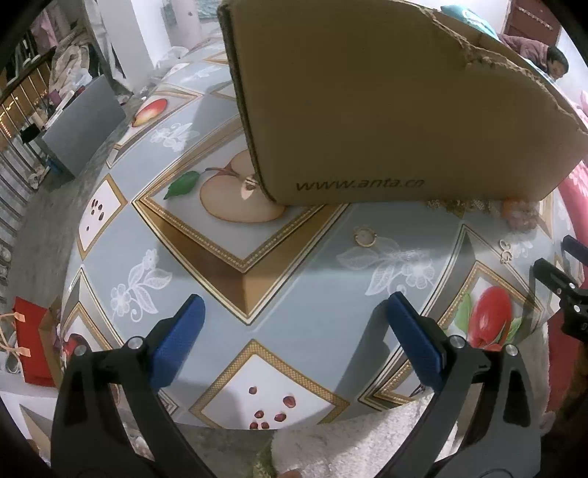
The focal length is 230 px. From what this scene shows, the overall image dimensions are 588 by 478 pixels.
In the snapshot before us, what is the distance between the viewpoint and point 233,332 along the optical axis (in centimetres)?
10.5

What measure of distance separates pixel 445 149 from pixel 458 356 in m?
0.093

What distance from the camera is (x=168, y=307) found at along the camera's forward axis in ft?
0.362

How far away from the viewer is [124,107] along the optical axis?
1121 millimetres

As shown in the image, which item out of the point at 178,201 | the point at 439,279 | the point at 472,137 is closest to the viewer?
the point at 472,137

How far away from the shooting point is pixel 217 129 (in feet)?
0.568

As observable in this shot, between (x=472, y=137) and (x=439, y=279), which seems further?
(x=439, y=279)

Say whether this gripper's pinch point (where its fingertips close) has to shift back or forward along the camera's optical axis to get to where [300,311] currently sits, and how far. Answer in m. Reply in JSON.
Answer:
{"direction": "back", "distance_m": 0.021}

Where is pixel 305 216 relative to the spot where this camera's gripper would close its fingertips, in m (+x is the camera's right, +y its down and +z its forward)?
(0.006, -0.045, 0.002)

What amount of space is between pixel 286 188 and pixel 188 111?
0.545ft

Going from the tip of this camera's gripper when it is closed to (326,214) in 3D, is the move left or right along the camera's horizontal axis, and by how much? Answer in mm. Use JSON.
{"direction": "right", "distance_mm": 19}

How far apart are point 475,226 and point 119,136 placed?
0.362 meters

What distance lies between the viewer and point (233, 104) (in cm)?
19.0

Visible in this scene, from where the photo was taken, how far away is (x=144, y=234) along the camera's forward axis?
0.131m

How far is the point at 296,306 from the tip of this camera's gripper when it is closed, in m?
0.020

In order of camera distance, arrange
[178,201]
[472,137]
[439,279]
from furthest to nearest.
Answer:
[178,201]
[439,279]
[472,137]

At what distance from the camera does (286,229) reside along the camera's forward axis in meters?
0.130

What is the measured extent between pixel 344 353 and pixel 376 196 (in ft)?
0.296

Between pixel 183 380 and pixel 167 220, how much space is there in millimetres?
102

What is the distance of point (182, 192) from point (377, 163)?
128mm

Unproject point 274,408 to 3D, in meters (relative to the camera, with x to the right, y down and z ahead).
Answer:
(-0.010, 0.087, 0.088)

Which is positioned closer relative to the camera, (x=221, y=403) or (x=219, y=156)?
(x=221, y=403)

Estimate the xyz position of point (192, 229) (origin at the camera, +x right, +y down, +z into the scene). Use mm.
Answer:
(-65, -2, 132)

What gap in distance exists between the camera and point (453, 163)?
3.81 inches

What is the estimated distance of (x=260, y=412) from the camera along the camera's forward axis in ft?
0.285

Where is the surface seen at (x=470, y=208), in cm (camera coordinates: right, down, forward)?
(13.3, -1.9, 13.2)

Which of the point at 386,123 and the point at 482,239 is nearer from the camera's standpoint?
the point at 386,123
